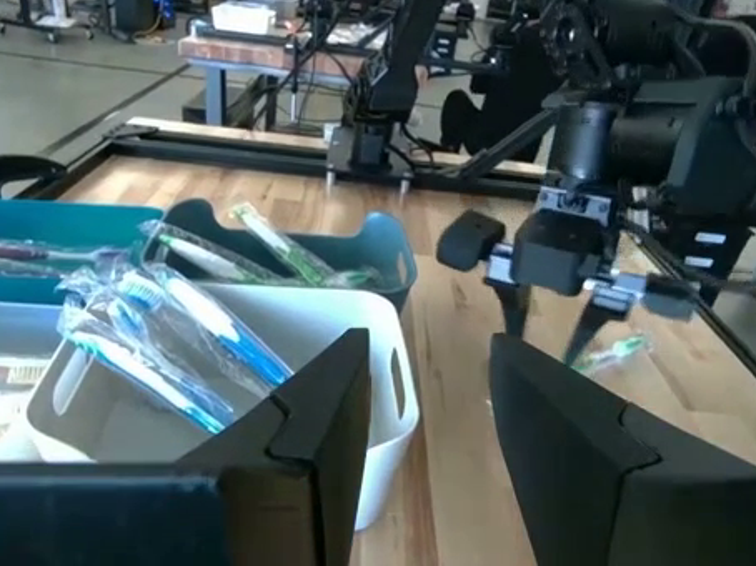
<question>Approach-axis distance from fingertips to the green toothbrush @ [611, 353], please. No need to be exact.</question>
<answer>The green toothbrush @ [611, 353]: 13 inches.</answer>
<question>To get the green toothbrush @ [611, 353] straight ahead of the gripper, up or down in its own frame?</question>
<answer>Go down.</answer>
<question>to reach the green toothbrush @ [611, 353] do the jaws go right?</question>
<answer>yes</answer>
